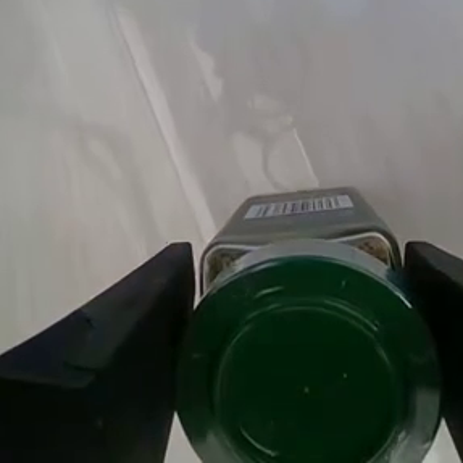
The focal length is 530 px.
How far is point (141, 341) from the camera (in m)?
0.071
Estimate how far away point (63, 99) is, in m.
0.230
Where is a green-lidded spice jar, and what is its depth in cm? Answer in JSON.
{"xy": [307, 373], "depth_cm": 8.1}
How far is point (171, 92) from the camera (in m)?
0.221
